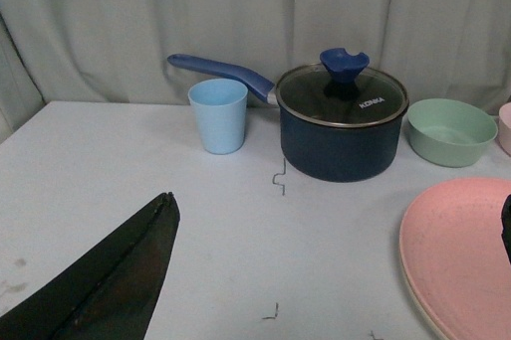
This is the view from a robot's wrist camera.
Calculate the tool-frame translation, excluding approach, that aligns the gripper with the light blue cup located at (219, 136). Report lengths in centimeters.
10.8 cm left, 21.7 cm down
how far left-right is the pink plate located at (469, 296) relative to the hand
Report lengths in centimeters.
14.6 cm right
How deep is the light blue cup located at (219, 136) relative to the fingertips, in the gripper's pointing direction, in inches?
14.1 in
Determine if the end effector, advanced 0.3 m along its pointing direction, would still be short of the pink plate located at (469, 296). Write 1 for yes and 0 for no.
0
